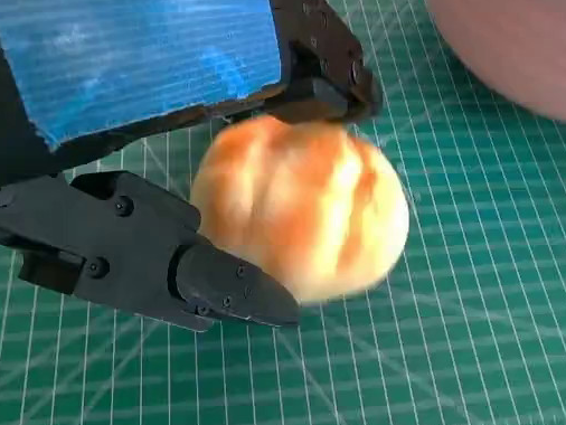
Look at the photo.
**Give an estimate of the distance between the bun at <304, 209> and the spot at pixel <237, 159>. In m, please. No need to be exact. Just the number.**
0.03

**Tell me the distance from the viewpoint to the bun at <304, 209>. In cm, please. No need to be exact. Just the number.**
13

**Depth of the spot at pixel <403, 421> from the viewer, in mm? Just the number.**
154

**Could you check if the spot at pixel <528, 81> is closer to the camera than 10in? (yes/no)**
yes

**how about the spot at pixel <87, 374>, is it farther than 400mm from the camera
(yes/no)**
no

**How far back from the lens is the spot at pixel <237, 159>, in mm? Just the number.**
139

